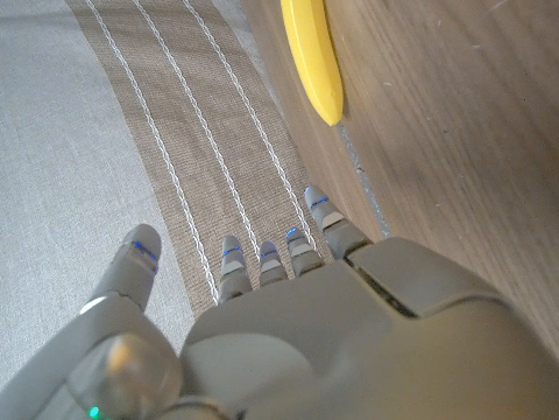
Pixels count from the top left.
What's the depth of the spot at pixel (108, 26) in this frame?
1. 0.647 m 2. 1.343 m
1.
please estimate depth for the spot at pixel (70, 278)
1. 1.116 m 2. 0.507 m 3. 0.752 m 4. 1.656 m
2.
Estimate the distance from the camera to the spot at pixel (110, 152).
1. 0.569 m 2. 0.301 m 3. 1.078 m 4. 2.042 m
1.
